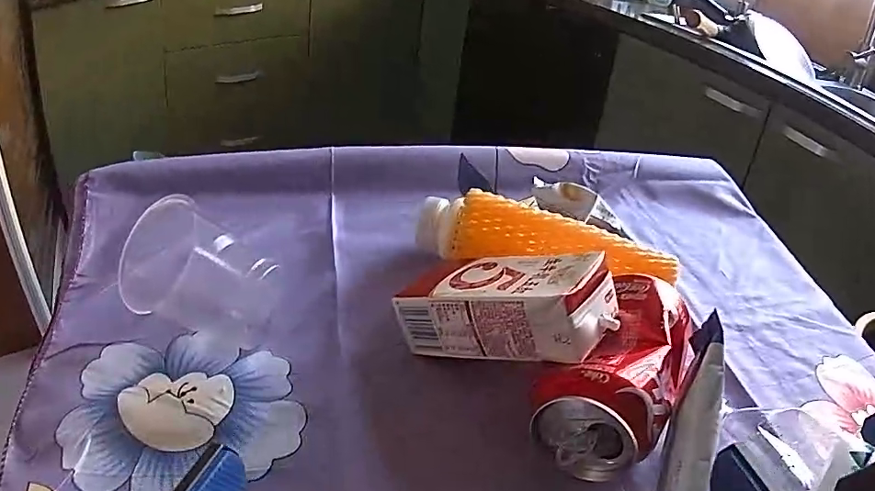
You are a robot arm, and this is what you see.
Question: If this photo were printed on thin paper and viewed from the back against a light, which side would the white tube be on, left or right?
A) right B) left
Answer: B)

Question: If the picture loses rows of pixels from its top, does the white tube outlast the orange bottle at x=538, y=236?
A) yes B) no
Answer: A)

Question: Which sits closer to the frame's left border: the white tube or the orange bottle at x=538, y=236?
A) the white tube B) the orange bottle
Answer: B)

